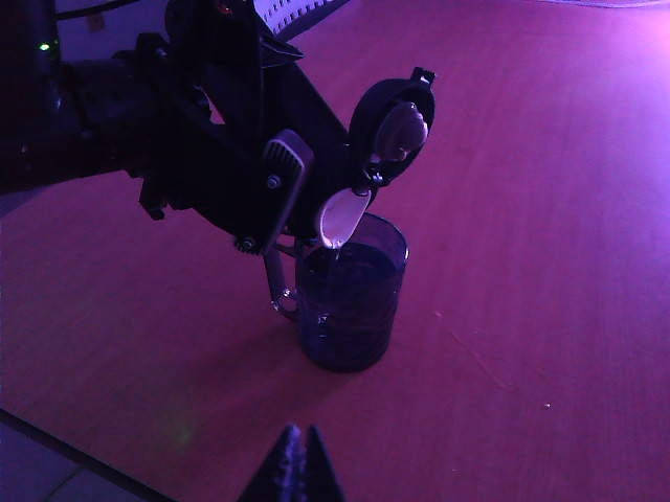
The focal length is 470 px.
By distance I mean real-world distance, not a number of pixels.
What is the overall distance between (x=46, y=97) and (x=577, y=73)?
0.837 m

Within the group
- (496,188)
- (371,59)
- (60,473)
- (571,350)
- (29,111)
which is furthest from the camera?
(371,59)

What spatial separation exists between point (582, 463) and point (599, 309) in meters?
0.151

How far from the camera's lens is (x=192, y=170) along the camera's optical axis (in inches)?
9.68

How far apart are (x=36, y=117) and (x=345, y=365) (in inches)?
9.75

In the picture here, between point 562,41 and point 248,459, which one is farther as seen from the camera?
point 562,41

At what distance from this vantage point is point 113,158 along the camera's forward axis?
23.2 cm

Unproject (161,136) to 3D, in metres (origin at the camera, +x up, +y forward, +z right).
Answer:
(0.057, 0.241, -0.091)

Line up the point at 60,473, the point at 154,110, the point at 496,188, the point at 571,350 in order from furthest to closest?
the point at 496,188
the point at 571,350
the point at 60,473
the point at 154,110

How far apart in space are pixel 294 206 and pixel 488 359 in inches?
8.21

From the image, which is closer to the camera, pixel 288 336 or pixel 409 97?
pixel 409 97

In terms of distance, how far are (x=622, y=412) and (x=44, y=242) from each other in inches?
20.38

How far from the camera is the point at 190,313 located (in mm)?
401

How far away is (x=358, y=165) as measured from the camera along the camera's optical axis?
0.261 m

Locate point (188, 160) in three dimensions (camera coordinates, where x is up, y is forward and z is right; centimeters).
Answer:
(4.5, 24.4, -7.8)

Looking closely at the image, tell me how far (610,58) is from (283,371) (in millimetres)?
859

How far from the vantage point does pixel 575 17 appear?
104.7 cm

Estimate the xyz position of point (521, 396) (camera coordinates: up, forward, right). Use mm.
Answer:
(-108, 350, 132)

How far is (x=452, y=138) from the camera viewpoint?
635 mm

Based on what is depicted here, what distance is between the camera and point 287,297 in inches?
15.20

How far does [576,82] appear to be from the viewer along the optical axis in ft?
2.569

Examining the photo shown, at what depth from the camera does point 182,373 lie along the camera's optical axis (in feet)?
1.173
